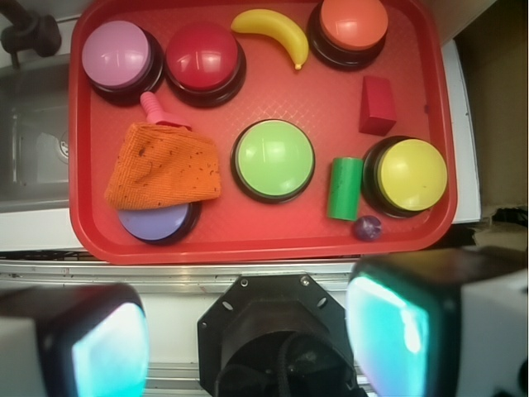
Input: Pushing the yellow button near (411, 174) over toward the green button near (274, 159): left or right, camera view?
A: left B: right
Output: A
Input: Where should a robot be, left or right of the dark red wedge, to pull it away from the side edge of the picture it's nearest?
A: right B: left
Output: B
Input: In standard image coordinates, where y grows downward, which of the yellow button near (411, 174) or the dark red wedge has the larger y value?
A: the dark red wedge B: the yellow button
Output: B
Input: Suppose a robot must pull the dark red wedge, not push it, so it ends up further off-centre in the image. Which side of the dark red wedge should the gripper hold, right or left?
A: left B: right
Output: B
Input: Which half of the frame is the worse place to drop a tool that must not touch the yellow button near (411, 174), right or left?
A: left B: right
Output: B
